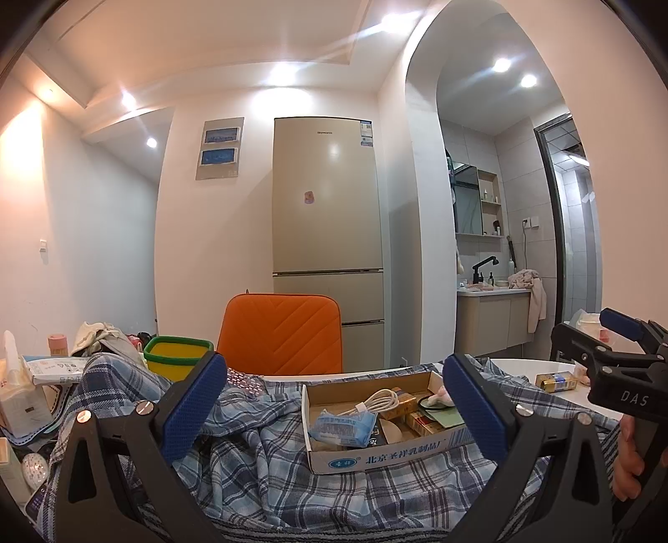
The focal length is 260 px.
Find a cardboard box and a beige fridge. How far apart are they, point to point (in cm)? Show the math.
Cardboard box: pixel (339, 397), depth ≈ 41.7 cm
Beige fridge: pixel (325, 214), depth ≈ 118.7 cm
Offset in the image plane ≈ 51.5 cm
Depth offset = 118.7 − 41.7 = 77.0 cm
Distance = √(offset in the image plane² + depth offset²) = √(51.5² + 77.0²) = 92.6 cm
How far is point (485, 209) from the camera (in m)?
1.88
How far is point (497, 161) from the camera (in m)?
1.93
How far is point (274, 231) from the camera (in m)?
1.15
